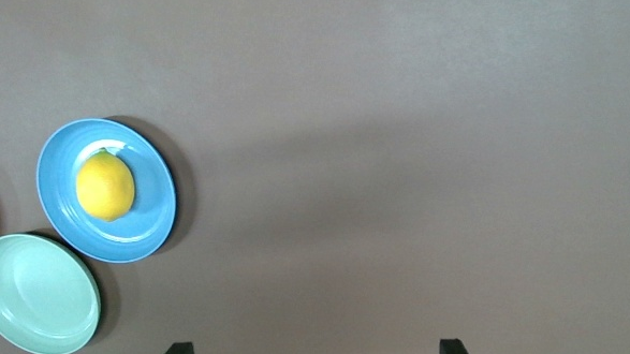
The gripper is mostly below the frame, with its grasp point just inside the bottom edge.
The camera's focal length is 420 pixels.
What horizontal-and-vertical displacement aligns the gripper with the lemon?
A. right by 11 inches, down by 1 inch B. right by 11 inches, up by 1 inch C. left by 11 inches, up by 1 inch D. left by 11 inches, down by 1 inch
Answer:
C
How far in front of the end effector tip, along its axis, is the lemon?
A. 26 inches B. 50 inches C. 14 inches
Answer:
C
